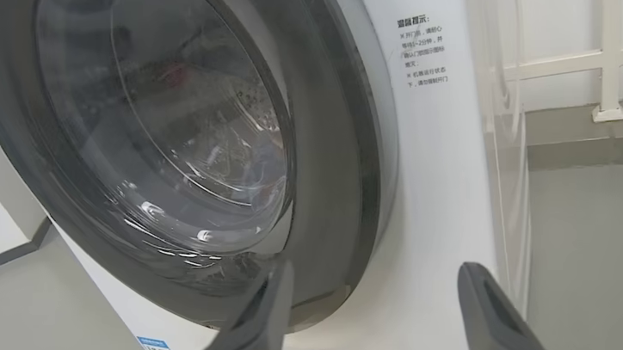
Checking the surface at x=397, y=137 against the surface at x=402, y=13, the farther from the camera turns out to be the surface at x=397, y=137.
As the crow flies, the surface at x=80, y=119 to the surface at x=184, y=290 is 221 millimetres.
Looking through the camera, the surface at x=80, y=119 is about 497 millimetres away.
